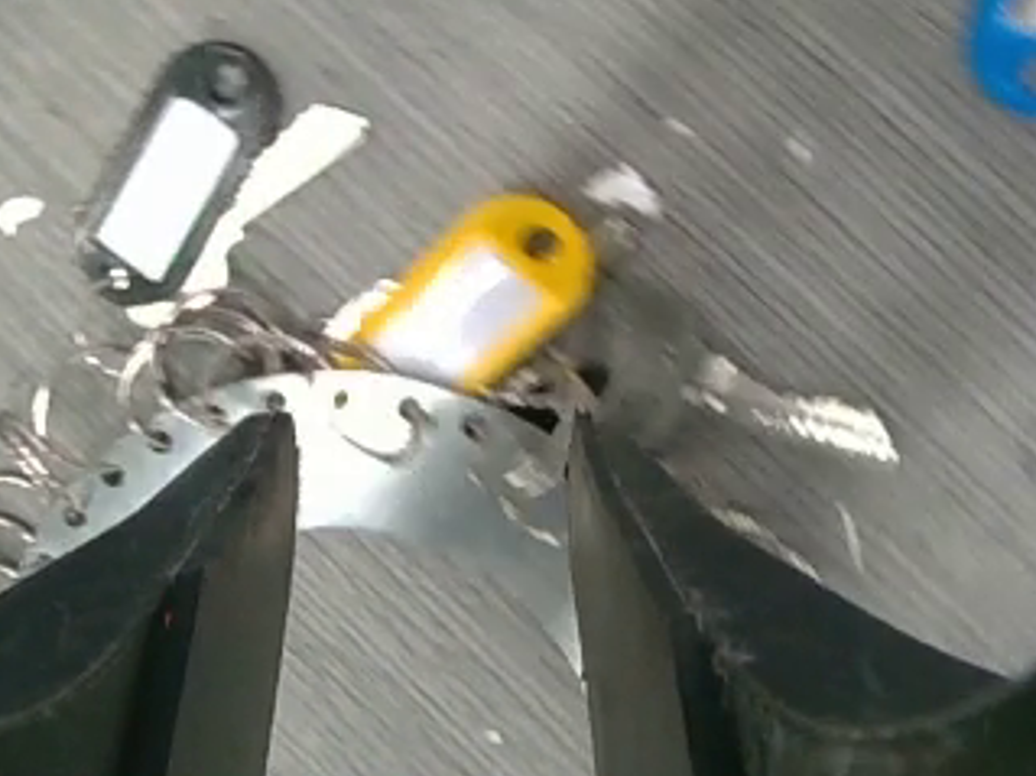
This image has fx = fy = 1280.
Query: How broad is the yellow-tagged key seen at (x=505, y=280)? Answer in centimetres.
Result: 2.3 centimetres
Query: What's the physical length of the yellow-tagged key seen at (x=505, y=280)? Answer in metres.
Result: 0.037 metres
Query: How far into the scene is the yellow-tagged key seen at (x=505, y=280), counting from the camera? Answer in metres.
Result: 0.199 metres
